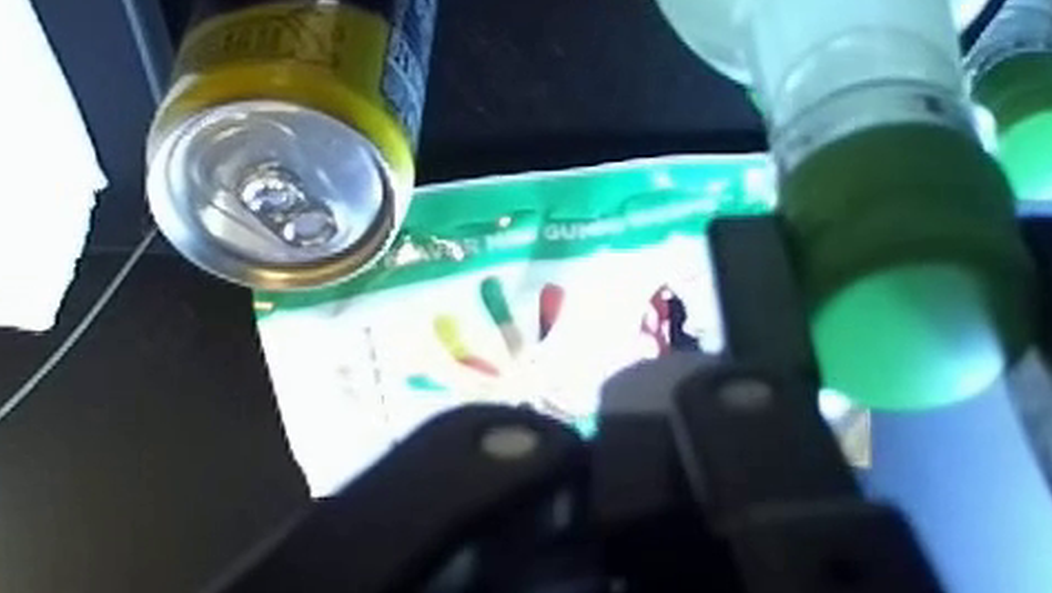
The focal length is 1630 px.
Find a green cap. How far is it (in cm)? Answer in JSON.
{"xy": [917, 269], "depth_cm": 15.5}
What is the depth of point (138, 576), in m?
0.66
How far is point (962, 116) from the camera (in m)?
0.17
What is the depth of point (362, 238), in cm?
35.6
